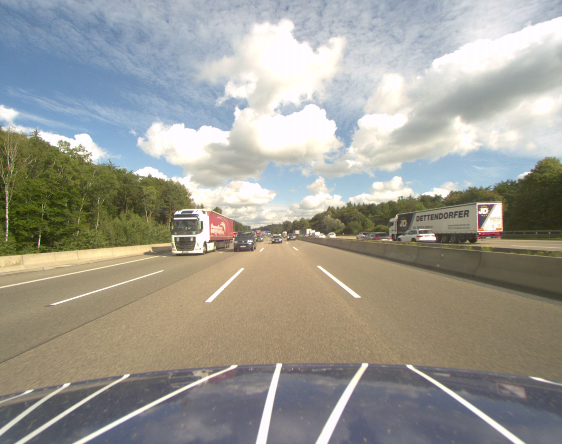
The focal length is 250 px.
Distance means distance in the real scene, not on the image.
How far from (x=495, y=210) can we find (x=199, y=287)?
88.4ft

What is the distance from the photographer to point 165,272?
12.0 meters

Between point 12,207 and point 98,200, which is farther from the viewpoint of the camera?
point 98,200

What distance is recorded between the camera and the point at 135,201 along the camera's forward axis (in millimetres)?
71224

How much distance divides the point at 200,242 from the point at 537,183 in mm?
45380

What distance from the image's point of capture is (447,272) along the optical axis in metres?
9.06

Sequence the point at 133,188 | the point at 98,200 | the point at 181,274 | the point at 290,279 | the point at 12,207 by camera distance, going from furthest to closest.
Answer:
the point at 133,188 > the point at 98,200 > the point at 12,207 > the point at 181,274 > the point at 290,279

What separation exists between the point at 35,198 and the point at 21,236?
6819mm

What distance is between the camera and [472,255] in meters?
8.15

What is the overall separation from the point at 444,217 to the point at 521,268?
24735 millimetres

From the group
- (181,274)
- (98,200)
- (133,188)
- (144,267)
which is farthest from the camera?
(133,188)

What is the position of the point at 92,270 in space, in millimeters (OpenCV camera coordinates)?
(-10212, 2634, 13552)

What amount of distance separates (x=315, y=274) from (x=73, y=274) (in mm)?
11506

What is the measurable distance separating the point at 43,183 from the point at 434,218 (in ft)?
168

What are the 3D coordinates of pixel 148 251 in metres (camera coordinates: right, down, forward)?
(-13.17, 3.02, 24.94)

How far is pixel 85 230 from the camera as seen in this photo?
39420 mm

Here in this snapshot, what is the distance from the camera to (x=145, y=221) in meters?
60.8

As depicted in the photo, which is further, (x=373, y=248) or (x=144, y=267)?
(x=373, y=248)

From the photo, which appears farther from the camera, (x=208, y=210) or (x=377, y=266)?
(x=208, y=210)

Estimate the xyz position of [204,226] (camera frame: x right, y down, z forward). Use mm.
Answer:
(-6312, 397, 20848)

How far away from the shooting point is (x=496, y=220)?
23.2 meters

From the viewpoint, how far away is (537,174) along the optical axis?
119ft

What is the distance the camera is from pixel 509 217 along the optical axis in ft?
77.0
